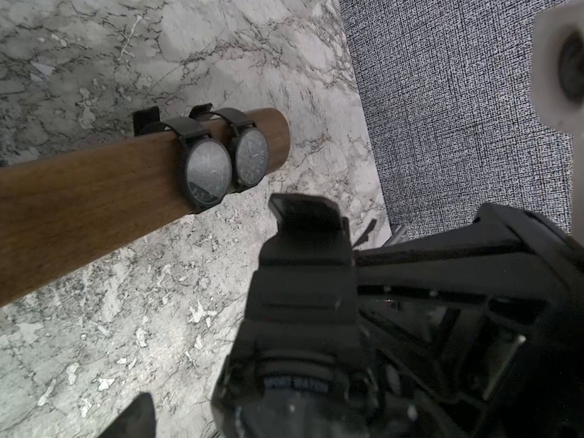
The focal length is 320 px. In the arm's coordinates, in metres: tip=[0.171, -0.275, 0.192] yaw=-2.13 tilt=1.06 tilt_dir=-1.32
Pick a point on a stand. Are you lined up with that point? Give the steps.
Stand: at (32, 222)
Where the gripper would land if lowered straight down: (275, 406)
Offset right in the image ≈ -0.045 m
Offset up in the image ≈ 0.059 m
Image right, in the arm's axes = (cos(yaw), sin(yaw)) = (cos(-2.13), sin(-2.13)) = (-0.531, -0.848)
Image up, in the arm's axes = (-sin(yaw), cos(yaw)) = (0.848, -0.531)
Move = offset right × image right + offset up × image up = -0.045 × (-0.531, -0.848) + 0.059 × (0.848, -0.531) = (0.074, 0.007) m
Target = tip + move = (0.171, -0.275) + (0.074, 0.007) = (0.245, -0.268) m
Length of the move = √(0.074² + 0.007²) = 0.074 m
Lined up (within 0.02 m)? 0.074 ≥ 0.02, so no
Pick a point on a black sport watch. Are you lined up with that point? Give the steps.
Black sport watch: at (303, 409)
Where the gripper would land if lowered straight down: (275, 406)
Offset right in the image ≈ -0.014 m, after correcting for the viewing angle (in raw pixels, the point is right of the landing spot)
Offset up in the image ≈ 0.007 m
Image right, in the arm's axes = (cos(yaw), sin(yaw)) = (cos(-2.13), sin(-2.13)) = (-0.531, -0.848)
Image up, in the arm's axes = (-sin(yaw), cos(yaw)) = (0.848, -0.531)
Move = offset right × image right + offset up × image up = -0.014 × (-0.531, -0.848) + 0.007 × (0.848, -0.531) = (0.013, 0.008) m
Target = tip + move = (0.171, -0.275) + (0.013, 0.008) = (0.184, -0.267) m
Length of the move = √(0.013² + 0.008²) = 0.015 m
Lined up (within 0.02 m)? 0.015 < 0.02, so yes
